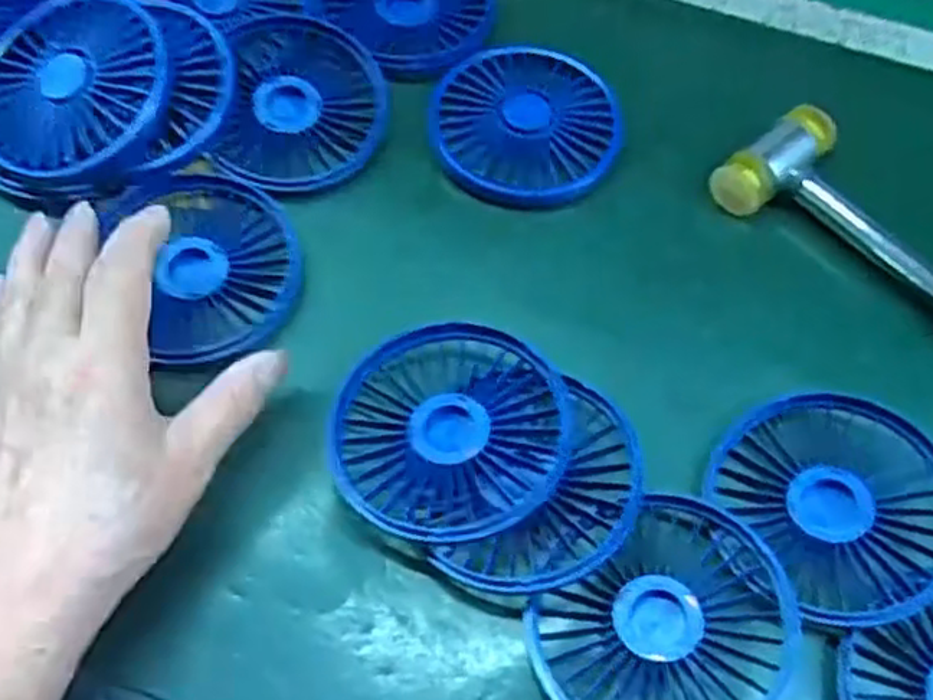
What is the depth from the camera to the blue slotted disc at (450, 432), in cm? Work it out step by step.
Edges: (329, 432), (571, 432)
Real size across the line of sight ≈ 9.0 cm
Apparent size = 571 − 329 = 242 px
Focal length ≈ 910 px
Distance = focal length × real size ÷ apparent size = 910 × 9.0 ÷ 242 = 33.8 cm
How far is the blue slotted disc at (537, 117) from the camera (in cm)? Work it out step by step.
Edges: (428, 126), (623, 126)
Real size across the line of sight ≈ 9.1 cm
Apparent size = 623 − 428 = 195 px
Distance = focal length × real size ÷ apparent size = 910 × 9.1 ÷ 195 = 42.5 cm
